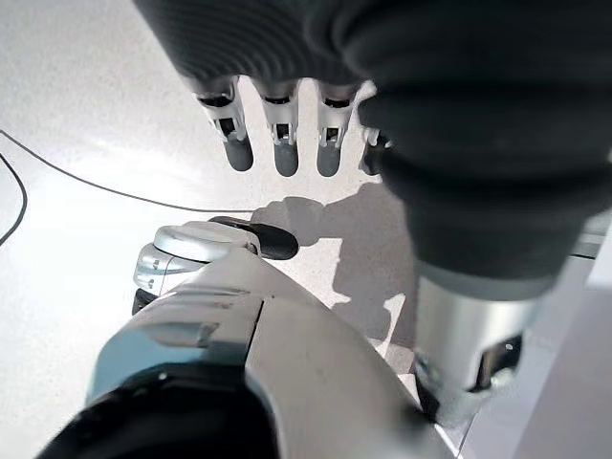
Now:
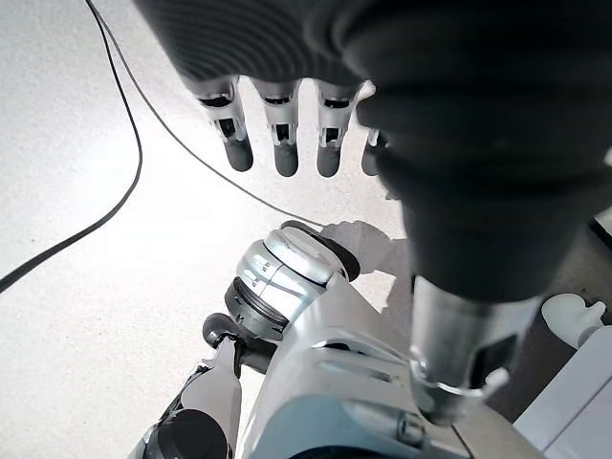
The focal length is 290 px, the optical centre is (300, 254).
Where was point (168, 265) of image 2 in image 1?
[104, 301]
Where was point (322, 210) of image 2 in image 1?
[243, 197]
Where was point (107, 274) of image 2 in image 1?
[43, 333]
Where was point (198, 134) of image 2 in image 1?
[85, 159]
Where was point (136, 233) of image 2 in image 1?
[57, 281]
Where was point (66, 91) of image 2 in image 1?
out of view
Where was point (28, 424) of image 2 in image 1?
out of view
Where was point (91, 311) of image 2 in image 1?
[41, 375]
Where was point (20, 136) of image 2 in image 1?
out of view
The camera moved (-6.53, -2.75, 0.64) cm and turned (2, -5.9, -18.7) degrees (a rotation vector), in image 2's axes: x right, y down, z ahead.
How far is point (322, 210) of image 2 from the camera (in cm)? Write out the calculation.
Match in image 1: (243, 197)
Lens distortion: small
Without the rotation = (243, 197) rotated by (-2, 5.9, 18.7) degrees = (292, 198)
Parallax in x = 292 − 322 = -30 px
Pixels from centre = 292 − 300 = -8 px
Depth = (focal length × move right − pixels from centre × move ahead) / parallax = (290 × (-6.53) − (-8) × 0.64) / (-30) = (-1893.7 − (-5.12)) / (-30) = -1888.58 / (-30) = 63.0 cm
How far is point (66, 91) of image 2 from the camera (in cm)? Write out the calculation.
Match in image 1: out of view, so can't triangulate
Depth by eye ≈ 58.0 cm
